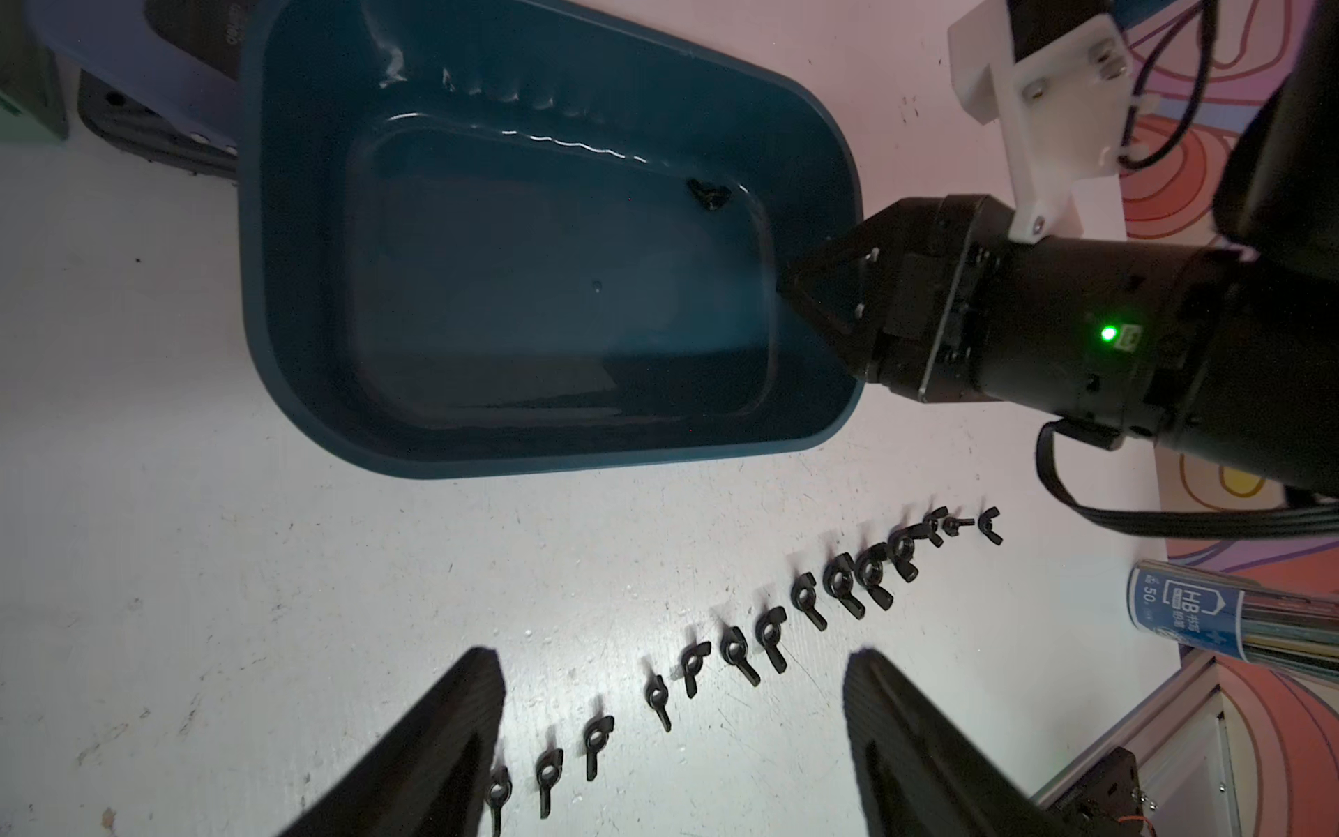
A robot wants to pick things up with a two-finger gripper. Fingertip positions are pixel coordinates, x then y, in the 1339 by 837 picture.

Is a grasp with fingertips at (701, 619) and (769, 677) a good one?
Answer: No

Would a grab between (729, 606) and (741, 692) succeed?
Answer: Yes

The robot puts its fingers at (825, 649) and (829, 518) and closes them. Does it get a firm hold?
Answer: No

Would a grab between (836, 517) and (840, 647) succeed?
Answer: Yes

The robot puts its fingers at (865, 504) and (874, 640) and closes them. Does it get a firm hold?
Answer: Yes

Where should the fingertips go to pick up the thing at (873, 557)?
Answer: [[871, 630], [872, 513]]

